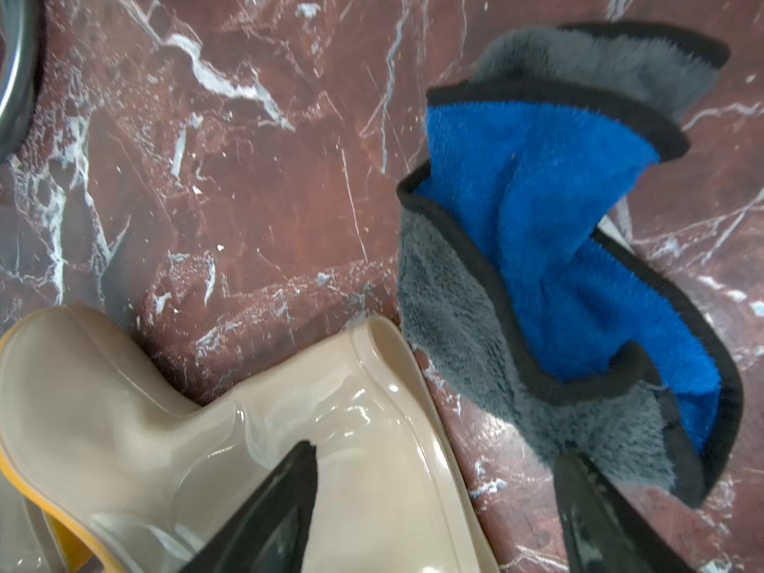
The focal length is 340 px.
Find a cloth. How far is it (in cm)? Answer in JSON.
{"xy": [550, 258], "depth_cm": 13.9}
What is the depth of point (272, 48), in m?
0.20
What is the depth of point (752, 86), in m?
0.13
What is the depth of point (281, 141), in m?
0.21
